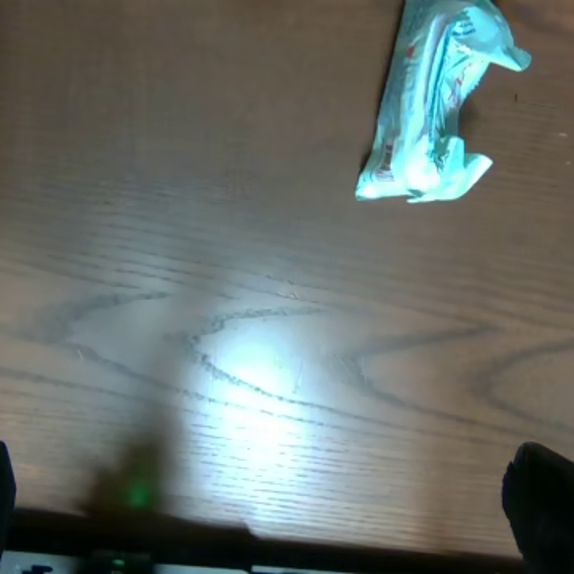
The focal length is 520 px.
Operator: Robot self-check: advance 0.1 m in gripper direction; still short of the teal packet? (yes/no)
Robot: yes
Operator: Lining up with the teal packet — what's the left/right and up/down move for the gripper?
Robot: 0.095 m right, 0.071 m up
